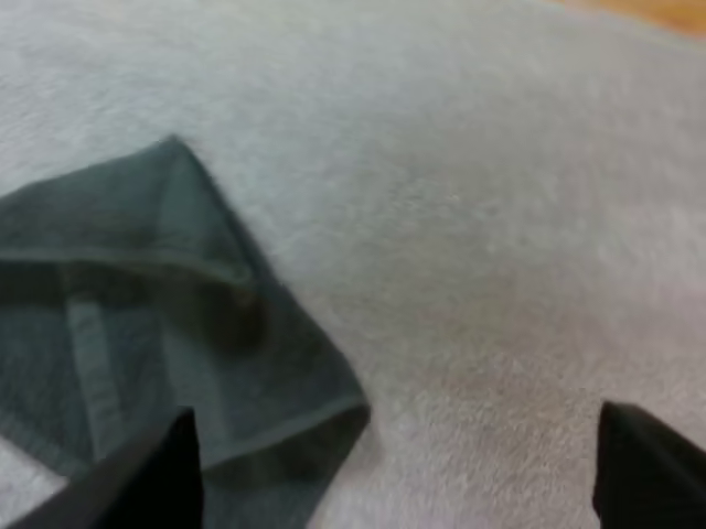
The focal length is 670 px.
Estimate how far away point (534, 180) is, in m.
0.436
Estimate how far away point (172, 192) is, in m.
0.409
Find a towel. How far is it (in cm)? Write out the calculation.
Position in the image: (146, 308)
Opposite edges: (28, 453), (272, 273)
Size in pixels = √((272 - 28)² + (453 - 273)²) = 303 px
True size ≈ 16.7 cm
Depth = focal length × true size / size in pixels = 670 × 16.7 / 303 = 36.9 cm
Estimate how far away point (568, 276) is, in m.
0.425
